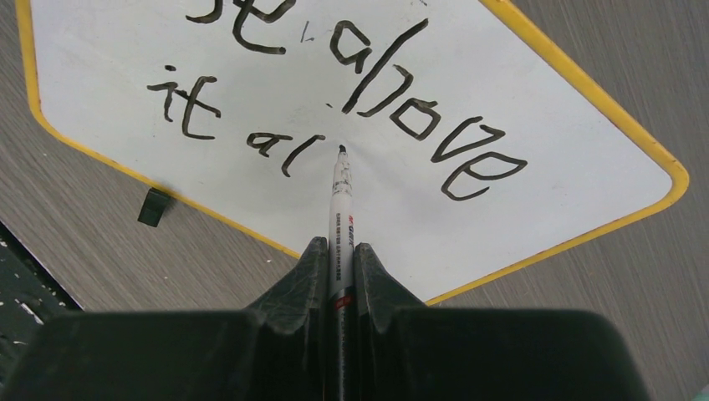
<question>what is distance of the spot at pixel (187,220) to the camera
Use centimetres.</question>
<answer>About 27.3 cm</answer>
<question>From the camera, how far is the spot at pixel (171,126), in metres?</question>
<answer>About 0.198 m</answer>
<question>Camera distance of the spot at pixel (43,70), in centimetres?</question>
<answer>About 18.3 cm</answer>
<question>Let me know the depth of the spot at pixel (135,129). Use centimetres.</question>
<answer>About 20.5 cm</answer>
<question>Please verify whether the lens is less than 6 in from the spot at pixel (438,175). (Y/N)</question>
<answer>N</answer>
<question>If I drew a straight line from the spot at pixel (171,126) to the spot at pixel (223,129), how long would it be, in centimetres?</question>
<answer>About 3.1 cm</answer>
